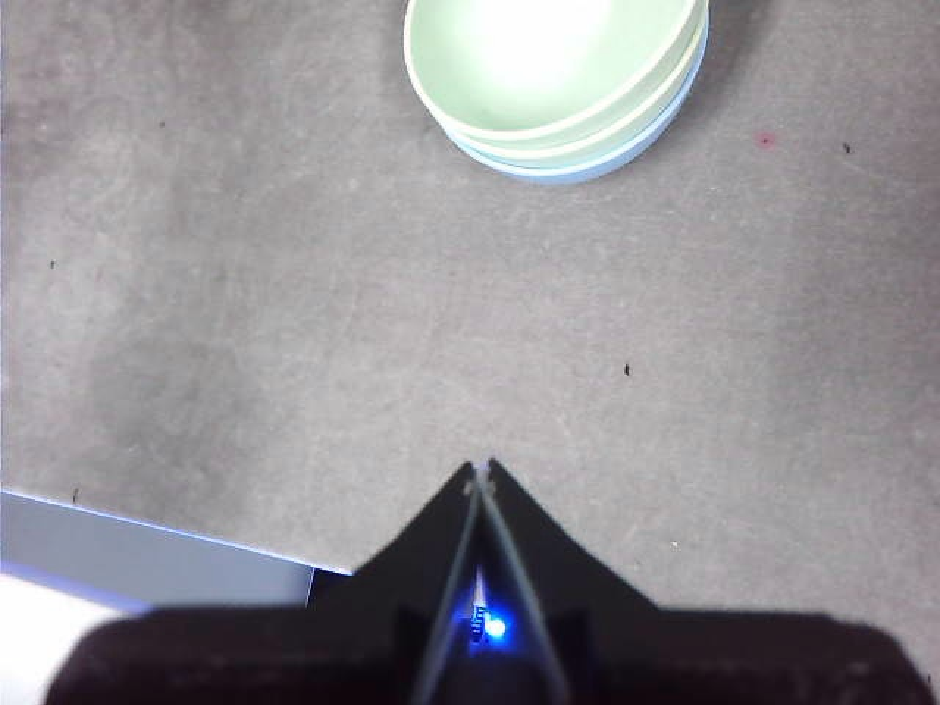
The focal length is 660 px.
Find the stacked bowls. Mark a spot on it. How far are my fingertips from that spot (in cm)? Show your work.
Where the fingertips would meet: pixel (481, 478), depth ≈ 13.4 cm
Stacked bowls: pixel (558, 75), depth ≈ 36.7 cm
Forward = object depth − fingertip depth = 36.7 − 13.4 = 23.3 cm
Right of the fingertips ≈ 4.3 cm
Down from the fingertips ≈ -17.8 cm
Distance = √(forward² + right² + down²) = √(23.3² + 4.3² + (-17.8)²) = 29.6 cm
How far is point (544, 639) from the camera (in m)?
0.075
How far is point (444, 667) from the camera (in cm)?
8.8
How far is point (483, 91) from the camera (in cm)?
35.7
